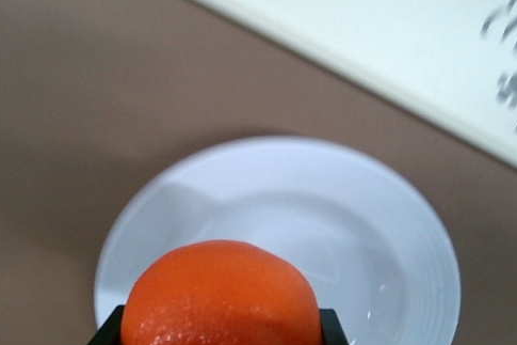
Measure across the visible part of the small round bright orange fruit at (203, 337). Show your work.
Physical span ≈ 6.4 cm
Opposite edges: (120, 337), (321, 337)
Apparent span = 321 - 120 = 201 px
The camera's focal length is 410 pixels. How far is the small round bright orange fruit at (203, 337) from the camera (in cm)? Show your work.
Distance from the camera = focal length * physical span / apparent span = 410 * 6.4 / 201 = 13.1 cm
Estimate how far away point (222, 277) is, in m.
0.131
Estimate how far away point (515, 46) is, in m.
0.226
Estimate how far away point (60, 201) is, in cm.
25.9
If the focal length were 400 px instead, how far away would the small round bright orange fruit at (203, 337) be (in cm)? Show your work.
Distance from the camera = focal length * physical span / apparent span = 400 * 6.4 / 201 = 12.7 cm
